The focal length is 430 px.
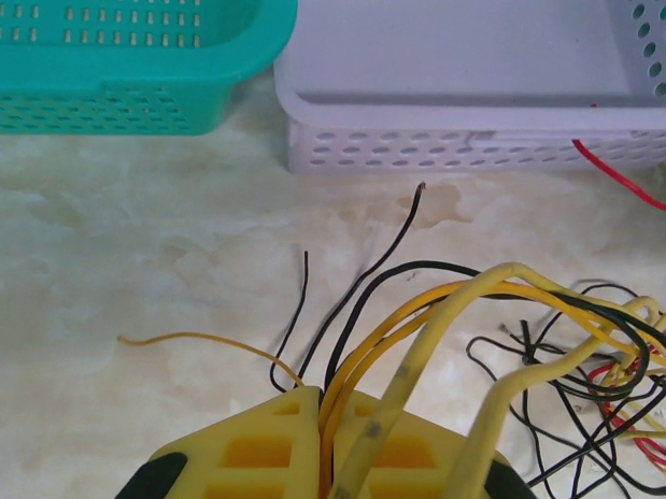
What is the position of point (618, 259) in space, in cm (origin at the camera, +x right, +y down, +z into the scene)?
(17.5, 0.6, 26.1)

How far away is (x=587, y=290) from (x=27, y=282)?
30.8 cm

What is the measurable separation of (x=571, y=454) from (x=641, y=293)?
0.107m

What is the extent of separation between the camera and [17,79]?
125 mm

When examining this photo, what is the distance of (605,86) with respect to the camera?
11.40 inches

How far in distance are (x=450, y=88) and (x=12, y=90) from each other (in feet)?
0.758

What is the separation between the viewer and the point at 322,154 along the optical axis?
211 mm

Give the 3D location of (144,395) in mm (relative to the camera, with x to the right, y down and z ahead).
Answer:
(-92, 71, 203)

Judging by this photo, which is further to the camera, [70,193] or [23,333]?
[70,193]

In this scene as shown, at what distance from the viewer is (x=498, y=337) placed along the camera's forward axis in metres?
0.237

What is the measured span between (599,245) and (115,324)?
28.1 centimetres

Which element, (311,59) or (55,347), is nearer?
(55,347)

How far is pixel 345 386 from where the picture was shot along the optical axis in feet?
0.259

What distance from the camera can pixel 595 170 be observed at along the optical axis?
0.901 feet

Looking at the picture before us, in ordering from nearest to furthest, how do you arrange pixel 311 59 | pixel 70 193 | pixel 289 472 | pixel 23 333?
1. pixel 289 472
2. pixel 23 333
3. pixel 70 193
4. pixel 311 59

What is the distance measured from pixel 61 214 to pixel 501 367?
25.0cm

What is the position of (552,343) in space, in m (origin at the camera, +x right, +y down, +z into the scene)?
(0.125, 0.054, 0.241)

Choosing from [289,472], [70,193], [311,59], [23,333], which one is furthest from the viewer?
[311,59]

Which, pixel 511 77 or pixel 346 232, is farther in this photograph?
pixel 511 77

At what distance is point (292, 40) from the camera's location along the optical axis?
26.1 centimetres

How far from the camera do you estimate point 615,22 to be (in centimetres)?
30.0

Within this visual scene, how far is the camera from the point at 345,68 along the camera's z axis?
0.263 metres

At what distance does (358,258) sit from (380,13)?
0.540 feet
